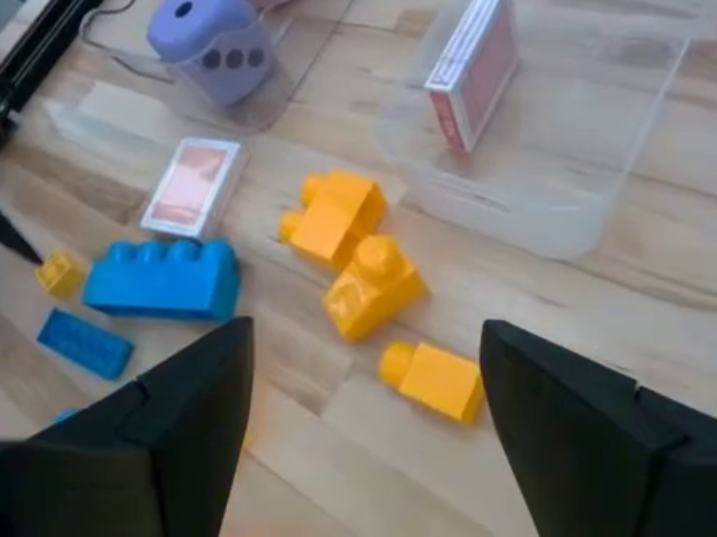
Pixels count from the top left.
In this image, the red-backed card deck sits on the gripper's right.
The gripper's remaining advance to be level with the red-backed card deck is 24.6cm.
